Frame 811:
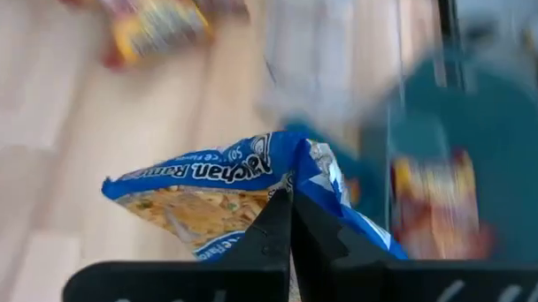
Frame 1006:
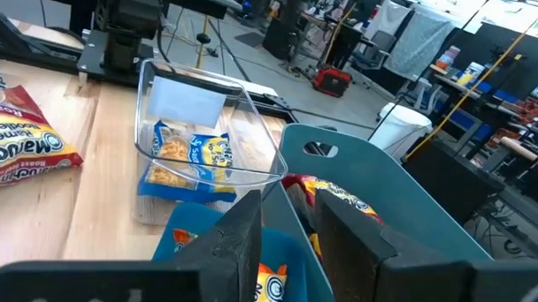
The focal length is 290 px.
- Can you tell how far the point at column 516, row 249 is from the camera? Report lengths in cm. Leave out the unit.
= 215
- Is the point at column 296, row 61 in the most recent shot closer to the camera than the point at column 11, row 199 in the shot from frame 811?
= No
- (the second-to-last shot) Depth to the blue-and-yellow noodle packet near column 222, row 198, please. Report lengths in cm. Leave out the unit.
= 13
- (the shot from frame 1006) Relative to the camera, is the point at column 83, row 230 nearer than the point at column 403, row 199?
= Yes
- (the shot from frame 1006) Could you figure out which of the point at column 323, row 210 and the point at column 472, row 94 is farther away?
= point at column 472, row 94
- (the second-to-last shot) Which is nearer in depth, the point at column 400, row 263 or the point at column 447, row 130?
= point at column 400, row 263
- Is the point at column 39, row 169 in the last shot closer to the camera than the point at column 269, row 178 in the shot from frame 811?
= No
